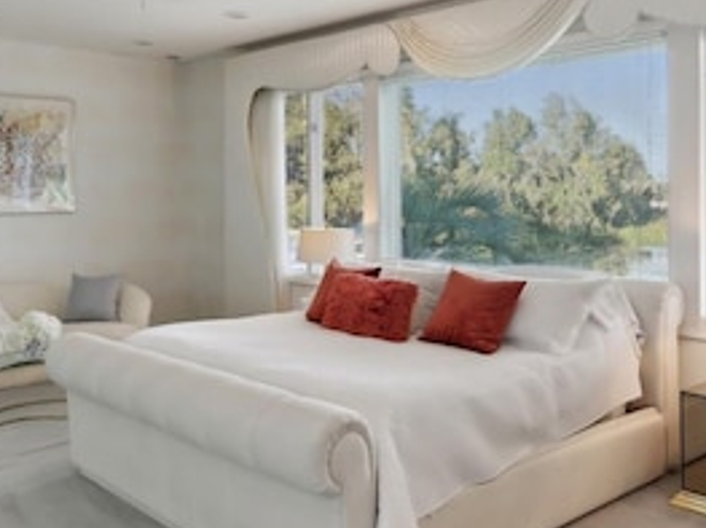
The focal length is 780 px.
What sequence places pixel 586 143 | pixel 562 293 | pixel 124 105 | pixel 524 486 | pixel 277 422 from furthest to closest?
pixel 124 105 → pixel 586 143 → pixel 562 293 → pixel 524 486 → pixel 277 422

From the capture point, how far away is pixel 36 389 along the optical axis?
5.60 m

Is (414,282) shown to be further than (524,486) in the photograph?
Yes

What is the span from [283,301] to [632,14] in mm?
3470

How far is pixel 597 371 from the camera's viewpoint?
143 inches

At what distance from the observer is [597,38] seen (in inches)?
171

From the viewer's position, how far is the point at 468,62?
4.62 metres

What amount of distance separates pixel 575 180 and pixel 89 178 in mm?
4221

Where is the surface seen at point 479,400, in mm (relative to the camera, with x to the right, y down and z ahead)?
(485, 516, 3042)

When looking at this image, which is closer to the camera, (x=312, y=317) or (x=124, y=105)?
(x=312, y=317)

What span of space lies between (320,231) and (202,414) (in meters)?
2.66

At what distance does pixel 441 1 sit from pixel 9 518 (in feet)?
12.4

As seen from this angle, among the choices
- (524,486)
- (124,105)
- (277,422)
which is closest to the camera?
(277,422)

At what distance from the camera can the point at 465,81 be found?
5091 mm

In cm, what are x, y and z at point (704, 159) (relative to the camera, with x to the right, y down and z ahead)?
(177, -53, 390)

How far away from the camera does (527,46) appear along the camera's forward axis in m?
4.29

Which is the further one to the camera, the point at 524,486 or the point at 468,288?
the point at 468,288

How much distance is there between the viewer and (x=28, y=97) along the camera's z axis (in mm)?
6266

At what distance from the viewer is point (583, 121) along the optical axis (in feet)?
14.8

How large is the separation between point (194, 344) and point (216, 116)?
3.58 meters

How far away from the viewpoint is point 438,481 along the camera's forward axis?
9.24 ft

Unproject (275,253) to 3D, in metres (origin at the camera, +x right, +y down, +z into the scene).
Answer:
(-0.62, -0.10, 6.23)

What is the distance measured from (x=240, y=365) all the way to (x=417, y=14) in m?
2.82
